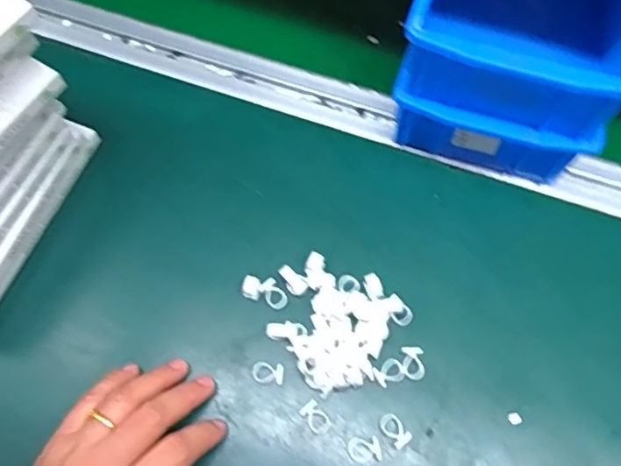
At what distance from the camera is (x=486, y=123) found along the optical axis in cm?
38.4

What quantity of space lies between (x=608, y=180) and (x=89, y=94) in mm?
379

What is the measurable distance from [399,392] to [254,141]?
0.720ft

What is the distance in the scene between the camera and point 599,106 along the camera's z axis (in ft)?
1.109

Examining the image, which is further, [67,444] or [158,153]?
[158,153]

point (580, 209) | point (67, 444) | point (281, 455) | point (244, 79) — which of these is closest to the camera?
point (67, 444)

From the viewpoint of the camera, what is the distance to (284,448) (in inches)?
14.34

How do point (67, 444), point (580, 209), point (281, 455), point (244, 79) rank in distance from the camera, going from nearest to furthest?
1. point (67, 444)
2. point (281, 455)
3. point (580, 209)
4. point (244, 79)

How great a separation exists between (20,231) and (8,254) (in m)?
0.016

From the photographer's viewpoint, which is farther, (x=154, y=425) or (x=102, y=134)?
(x=102, y=134)

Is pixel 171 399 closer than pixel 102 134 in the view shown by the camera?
Yes

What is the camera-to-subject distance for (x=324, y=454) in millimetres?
363

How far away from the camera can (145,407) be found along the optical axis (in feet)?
1.104

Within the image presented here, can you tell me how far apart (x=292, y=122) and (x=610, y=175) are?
236mm

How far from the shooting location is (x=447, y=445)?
1.188 feet

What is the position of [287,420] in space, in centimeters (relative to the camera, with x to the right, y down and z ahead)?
(-1.4, 11.4, 36.7)

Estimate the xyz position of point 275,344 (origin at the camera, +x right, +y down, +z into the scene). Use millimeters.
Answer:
(-22, 70, 379)

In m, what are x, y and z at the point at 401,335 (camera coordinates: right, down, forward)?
(0.057, 0.065, 0.383)

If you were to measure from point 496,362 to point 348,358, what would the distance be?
97 mm

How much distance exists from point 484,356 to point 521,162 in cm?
13.4

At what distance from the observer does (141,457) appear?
323 mm

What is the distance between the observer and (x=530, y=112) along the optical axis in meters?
0.362

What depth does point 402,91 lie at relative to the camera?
1.275 feet
